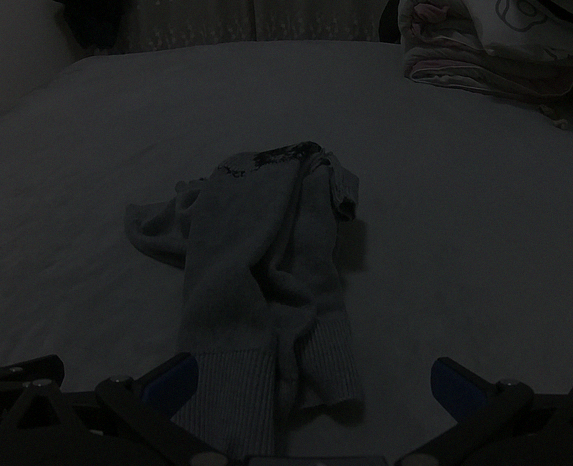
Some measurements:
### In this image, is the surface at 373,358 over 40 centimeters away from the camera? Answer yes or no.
no

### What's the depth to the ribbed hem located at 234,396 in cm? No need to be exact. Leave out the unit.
20

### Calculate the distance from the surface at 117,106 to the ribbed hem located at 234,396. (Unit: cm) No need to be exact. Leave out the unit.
75

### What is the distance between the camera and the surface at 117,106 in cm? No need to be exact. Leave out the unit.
72

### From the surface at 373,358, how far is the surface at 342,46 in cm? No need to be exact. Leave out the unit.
117

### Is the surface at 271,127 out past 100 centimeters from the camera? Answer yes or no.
no

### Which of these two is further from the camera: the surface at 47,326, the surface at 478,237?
surface at 478,237

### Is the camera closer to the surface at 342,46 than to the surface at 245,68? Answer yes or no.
no

